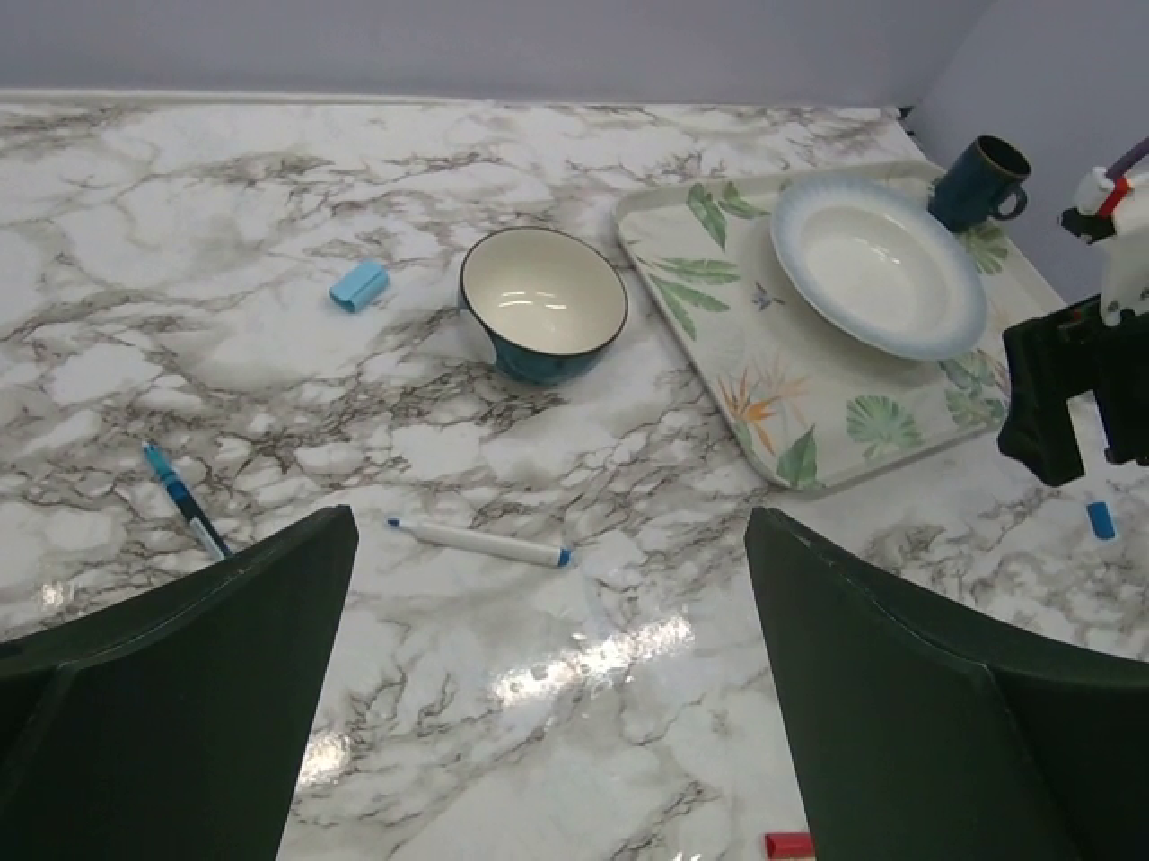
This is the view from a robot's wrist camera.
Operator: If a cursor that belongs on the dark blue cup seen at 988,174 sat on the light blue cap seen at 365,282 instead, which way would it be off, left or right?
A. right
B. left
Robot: B.
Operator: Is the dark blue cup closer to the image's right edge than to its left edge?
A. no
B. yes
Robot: B.
